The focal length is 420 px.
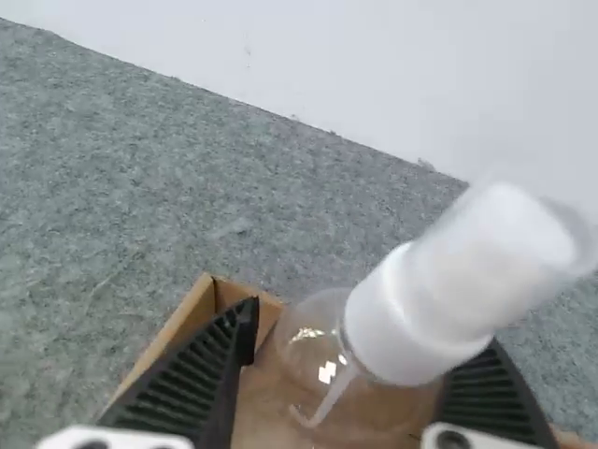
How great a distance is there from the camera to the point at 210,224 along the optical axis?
0.331 m

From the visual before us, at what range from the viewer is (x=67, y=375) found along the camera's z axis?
0.791 ft

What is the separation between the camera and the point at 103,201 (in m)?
0.322

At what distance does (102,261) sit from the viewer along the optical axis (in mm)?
291

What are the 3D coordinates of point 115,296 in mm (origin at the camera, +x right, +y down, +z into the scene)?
(-126, 46, 277)

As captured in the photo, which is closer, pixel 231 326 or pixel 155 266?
pixel 231 326

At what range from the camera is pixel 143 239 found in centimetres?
30.9

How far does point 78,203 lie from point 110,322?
104 mm

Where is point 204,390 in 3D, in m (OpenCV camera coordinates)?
(-0.024, 0.038, 0.097)

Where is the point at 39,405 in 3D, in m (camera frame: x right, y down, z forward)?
(-0.144, 0.097, 0.227)

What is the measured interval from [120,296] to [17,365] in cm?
6.6

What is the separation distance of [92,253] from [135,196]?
5.8cm

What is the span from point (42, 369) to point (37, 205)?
0.127 metres

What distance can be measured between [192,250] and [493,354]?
0.256 m

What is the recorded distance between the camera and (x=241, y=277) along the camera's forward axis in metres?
0.312

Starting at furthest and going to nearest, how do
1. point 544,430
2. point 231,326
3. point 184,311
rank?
1. point 184,311
2. point 231,326
3. point 544,430

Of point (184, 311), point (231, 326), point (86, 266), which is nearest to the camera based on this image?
point (231, 326)

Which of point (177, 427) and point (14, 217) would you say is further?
point (14, 217)

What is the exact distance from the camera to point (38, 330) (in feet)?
0.828

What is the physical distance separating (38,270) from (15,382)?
2.92 inches

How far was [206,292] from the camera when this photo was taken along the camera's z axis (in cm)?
22.0

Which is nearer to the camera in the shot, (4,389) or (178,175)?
(4,389)

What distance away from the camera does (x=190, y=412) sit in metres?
0.091
